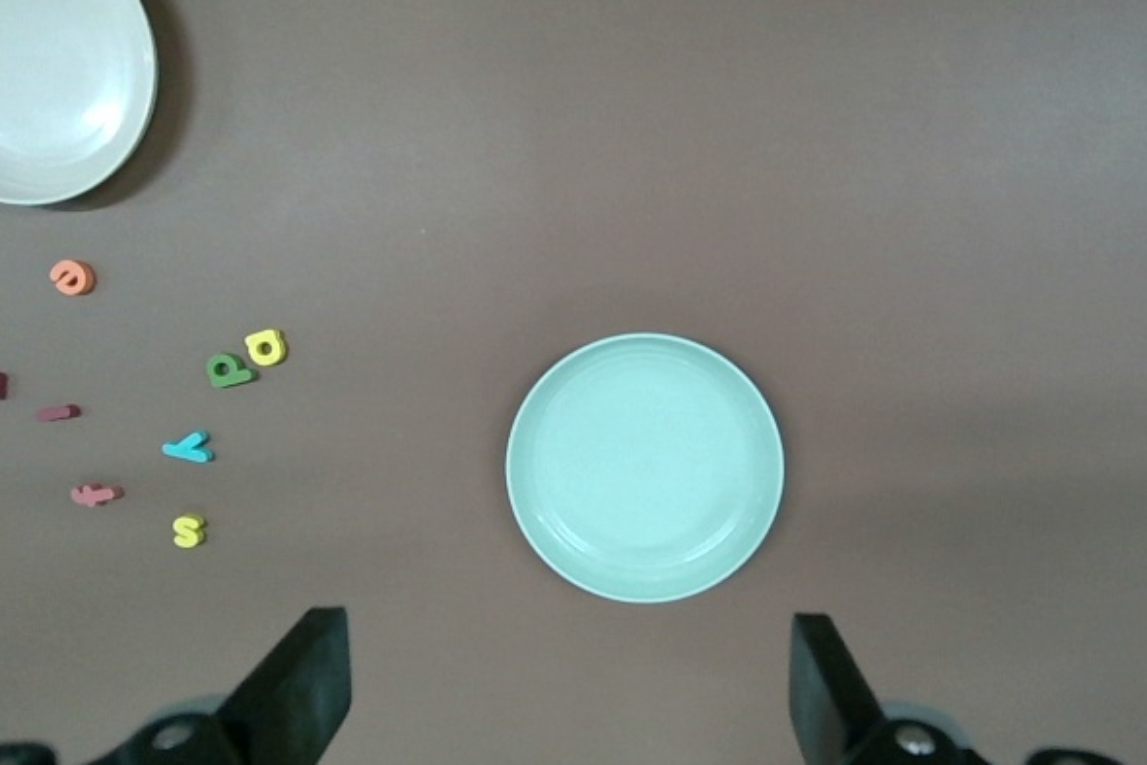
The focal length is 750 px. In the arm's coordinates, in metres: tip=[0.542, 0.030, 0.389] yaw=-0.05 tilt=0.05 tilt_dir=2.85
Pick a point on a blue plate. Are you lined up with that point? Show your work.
Blue plate: pixel (645, 468)
Going straight down, the gripper lands at: (632, 384)
Error right in the image ≈ 0.009 m
Error up in the image ≈ -0.064 m
Image right, in the arm's axes = (cos(yaw), sin(yaw)) = (cos(-0.05), sin(-0.05)) = (0.999, -0.050)
Image up, in the arm's axes = (-sin(yaw), cos(yaw)) = (0.050, 0.999)
Move = error right × image right + error up × image up = 0.009 × (0.999, -0.050) + (-0.064) × (0.050, 0.999) = (0.006, -0.064) m
Target = tip + move = (0.542, 0.030) + (0.006, -0.064) = (0.548, -0.034) m
Distance to move = √(0.006² + (-0.064)²) = 0.064 m
Lined up (within 0.02 m)? 0.064 ≥ 0.02, so no
